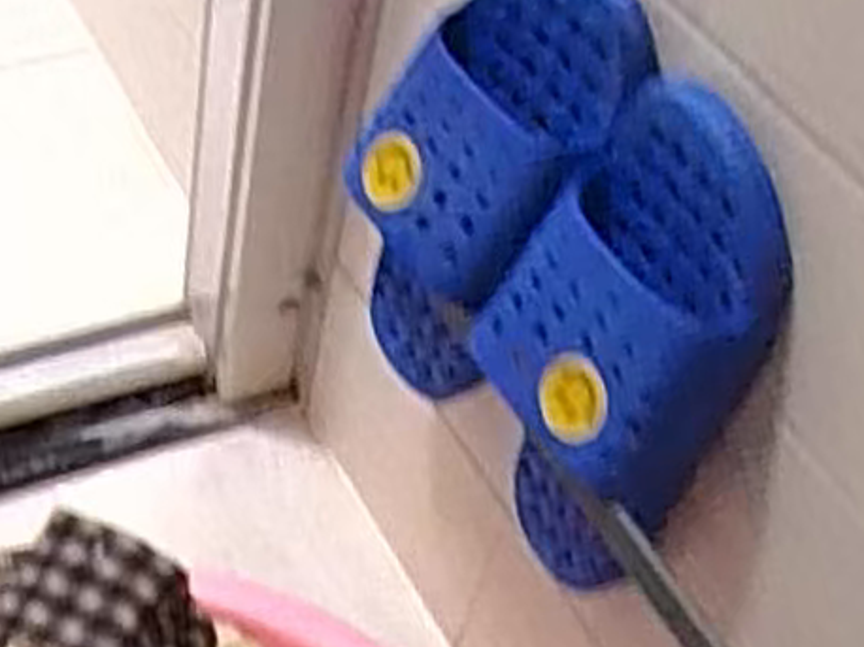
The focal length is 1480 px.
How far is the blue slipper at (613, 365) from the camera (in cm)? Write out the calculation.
Opposite edges: (758, 145), (519, 524)
True span across the view ≈ 18.0 cm
Span in the image = √((758 − 519)² + (524 − 145)²) = 448 px
Depth = focal length × true span ÷ span in the image = 1480 × 18.0 ÷ 448 = 59.5 cm
